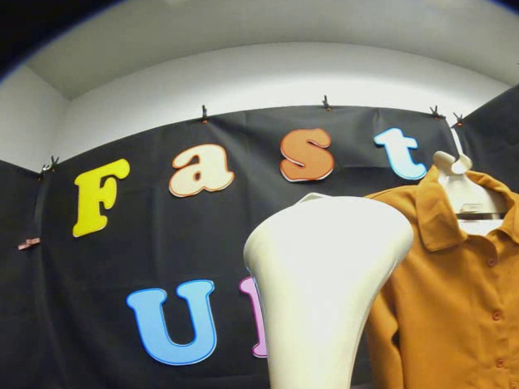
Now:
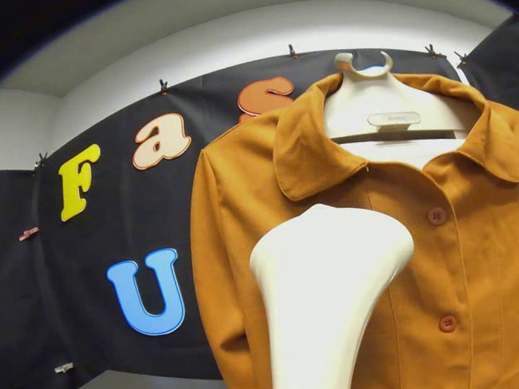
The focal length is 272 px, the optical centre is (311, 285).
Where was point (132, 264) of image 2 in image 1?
[160, 292]
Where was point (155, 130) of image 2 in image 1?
[196, 158]
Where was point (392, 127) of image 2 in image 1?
[470, 212]
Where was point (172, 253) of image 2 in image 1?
[209, 284]
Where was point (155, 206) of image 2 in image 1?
[192, 236]
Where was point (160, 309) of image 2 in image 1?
[189, 339]
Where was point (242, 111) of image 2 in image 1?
[284, 157]
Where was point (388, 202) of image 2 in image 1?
[472, 255]
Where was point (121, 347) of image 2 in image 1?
[133, 376]
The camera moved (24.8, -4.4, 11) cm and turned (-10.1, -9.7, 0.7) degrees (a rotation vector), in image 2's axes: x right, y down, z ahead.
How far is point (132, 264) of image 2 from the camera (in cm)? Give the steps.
Same point in image 1: (160, 292)
Lens distortion: too large to triangulate
Depth ≈ 80.4 cm
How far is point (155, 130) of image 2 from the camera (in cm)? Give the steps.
Same point in image 1: (196, 158)
Lens distortion: too large to triangulate
Depth ≈ 68.8 cm
